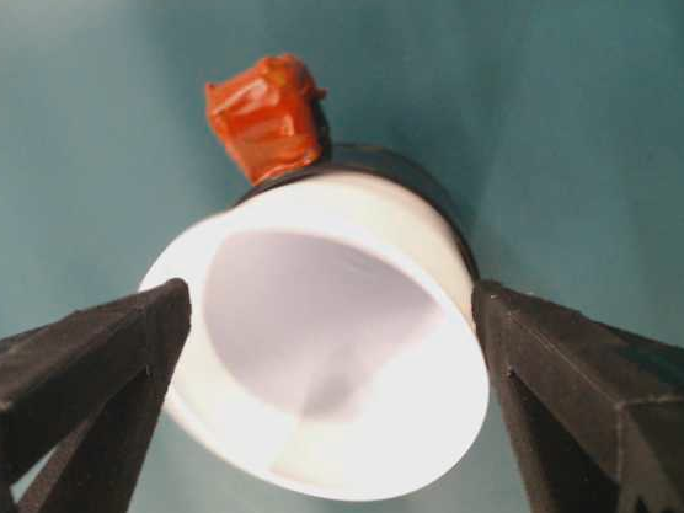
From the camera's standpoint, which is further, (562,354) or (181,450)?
(181,450)

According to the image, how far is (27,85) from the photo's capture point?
249 mm

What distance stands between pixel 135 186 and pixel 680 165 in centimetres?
17.3

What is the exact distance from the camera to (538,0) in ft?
0.755

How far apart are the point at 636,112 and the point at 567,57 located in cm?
2.7

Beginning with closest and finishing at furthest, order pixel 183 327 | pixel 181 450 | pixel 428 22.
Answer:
pixel 183 327, pixel 428 22, pixel 181 450

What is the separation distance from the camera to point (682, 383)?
7.1cm

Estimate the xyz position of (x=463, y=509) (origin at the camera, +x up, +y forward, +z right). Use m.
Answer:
(-0.092, 0.273, 0.044)

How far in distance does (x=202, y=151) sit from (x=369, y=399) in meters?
0.103

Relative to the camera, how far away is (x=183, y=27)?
0.241m

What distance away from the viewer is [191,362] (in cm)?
18.8

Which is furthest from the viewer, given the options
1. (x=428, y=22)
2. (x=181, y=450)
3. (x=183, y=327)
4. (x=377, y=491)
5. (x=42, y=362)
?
(x=181, y=450)

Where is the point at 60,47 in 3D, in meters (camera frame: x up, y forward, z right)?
(0.066, 0.245, -0.088)

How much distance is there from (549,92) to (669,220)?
0.185ft

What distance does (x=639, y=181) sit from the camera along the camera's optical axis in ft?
0.787

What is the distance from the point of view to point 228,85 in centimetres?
18.1

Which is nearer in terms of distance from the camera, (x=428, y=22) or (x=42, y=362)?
(x=42, y=362)

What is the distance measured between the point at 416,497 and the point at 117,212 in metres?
0.144

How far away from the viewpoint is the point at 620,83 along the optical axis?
0.234 m

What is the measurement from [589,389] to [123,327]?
0.176 feet

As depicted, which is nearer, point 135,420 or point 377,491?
point 135,420

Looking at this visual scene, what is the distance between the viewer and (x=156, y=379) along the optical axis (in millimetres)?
110

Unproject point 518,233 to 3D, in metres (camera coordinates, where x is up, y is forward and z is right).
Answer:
(0.008, 0.247, 0.057)
